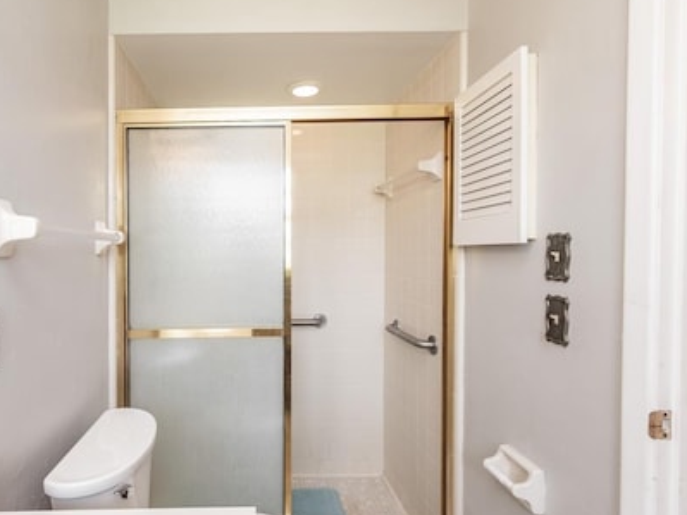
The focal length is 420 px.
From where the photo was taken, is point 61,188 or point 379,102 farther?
point 379,102

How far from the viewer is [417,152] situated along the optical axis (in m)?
2.12

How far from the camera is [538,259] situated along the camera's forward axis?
1.26 m

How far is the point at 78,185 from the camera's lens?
127 centimetres

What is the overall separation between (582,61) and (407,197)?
123cm

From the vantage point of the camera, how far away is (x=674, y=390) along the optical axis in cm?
90

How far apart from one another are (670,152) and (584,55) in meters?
0.35

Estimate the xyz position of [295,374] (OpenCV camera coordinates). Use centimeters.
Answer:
(-32, 74, 263)

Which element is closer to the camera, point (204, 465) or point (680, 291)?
point (680, 291)

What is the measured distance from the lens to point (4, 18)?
0.88m

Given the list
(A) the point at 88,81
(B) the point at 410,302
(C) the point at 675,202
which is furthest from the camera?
(B) the point at 410,302

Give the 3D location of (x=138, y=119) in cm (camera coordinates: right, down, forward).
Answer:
(-83, -56, 160)

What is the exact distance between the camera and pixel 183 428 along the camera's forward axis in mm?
1663

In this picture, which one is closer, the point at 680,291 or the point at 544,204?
the point at 680,291

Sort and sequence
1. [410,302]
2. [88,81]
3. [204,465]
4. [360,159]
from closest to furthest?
[88,81]
[204,465]
[410,302]
[360,159]

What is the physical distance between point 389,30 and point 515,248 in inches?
39.5

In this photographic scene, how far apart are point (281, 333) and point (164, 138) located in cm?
93

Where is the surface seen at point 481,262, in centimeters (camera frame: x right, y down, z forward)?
(48, 2, 159)

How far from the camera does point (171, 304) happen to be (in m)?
1.64

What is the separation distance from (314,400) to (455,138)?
1756mm

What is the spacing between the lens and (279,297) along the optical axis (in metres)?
1.71

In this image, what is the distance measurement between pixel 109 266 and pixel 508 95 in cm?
153

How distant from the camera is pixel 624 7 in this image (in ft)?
3.20
